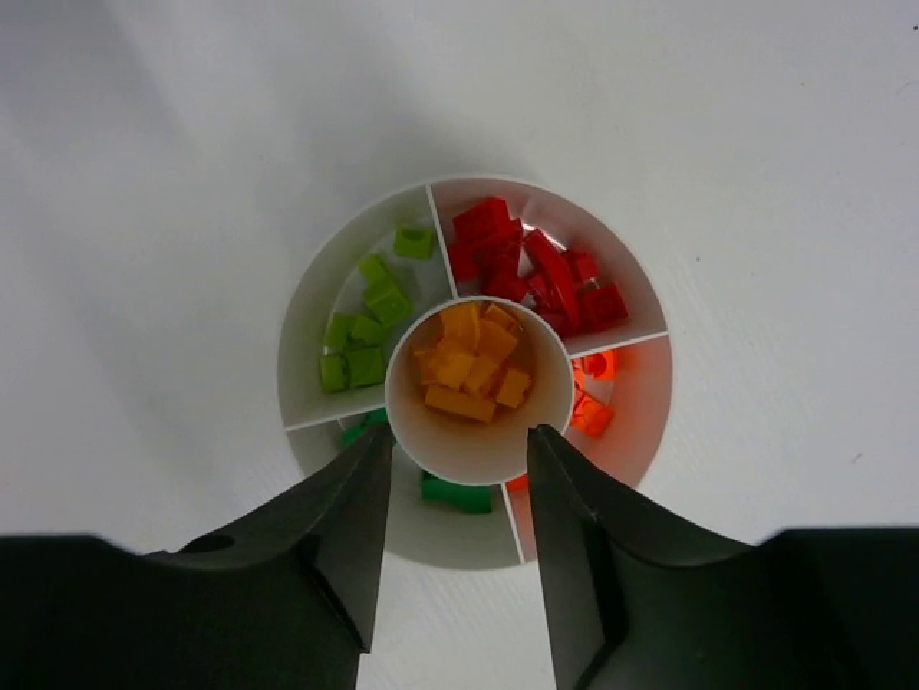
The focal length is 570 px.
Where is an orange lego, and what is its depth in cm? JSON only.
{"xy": [441, 398], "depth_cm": 24.9}
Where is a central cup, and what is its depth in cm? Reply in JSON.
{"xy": [464, 452], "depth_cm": 20.7}
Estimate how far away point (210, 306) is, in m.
0.291
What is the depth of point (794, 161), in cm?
29.4
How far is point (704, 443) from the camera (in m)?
0.308
